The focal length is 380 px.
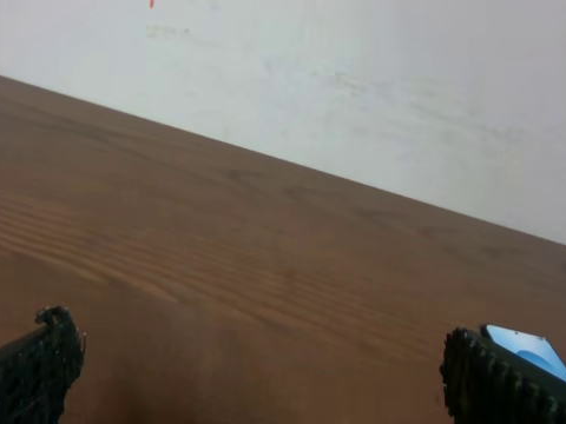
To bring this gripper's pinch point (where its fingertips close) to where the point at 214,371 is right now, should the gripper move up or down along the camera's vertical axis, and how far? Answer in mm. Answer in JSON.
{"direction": "down", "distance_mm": 80}

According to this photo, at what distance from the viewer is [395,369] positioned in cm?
32.7

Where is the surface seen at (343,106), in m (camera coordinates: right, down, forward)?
(0.089, -0.156, 0.571)

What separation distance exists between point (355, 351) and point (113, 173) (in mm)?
324

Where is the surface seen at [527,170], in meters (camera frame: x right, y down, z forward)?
(0.381, -0.065, 0.614)

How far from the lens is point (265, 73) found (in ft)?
1.80

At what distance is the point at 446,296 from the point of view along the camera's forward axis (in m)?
0.44

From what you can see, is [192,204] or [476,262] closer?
[192,204]

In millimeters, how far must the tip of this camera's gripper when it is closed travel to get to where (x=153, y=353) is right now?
202

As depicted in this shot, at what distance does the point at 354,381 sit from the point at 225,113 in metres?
0.42

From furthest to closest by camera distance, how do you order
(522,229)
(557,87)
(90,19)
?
(522,229)
(557,87)
(90,19)

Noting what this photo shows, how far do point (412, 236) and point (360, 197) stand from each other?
9.8 cm

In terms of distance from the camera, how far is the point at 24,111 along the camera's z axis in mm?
491

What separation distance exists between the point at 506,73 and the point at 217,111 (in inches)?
16.20

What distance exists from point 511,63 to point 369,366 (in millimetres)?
464

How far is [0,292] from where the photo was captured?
265 millimetres

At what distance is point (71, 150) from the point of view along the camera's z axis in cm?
44.9

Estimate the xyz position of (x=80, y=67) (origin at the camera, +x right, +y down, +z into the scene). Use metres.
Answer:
(-0.299, -0.213, 0.547)

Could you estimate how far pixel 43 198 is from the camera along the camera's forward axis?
361 millimetres

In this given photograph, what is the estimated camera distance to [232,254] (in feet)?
1.26

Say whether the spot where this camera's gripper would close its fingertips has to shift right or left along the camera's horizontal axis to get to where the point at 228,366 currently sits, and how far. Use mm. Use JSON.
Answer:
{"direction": "left", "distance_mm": 34}

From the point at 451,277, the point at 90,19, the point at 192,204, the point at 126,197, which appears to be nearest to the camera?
the point at 126,197

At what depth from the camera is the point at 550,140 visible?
0.59 metres

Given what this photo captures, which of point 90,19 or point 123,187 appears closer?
point 123,187

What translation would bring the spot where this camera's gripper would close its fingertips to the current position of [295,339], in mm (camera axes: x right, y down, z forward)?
(16, 73, 225)

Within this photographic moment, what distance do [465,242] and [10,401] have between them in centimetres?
59.7

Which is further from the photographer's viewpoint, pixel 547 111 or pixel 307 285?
pixel 547 111
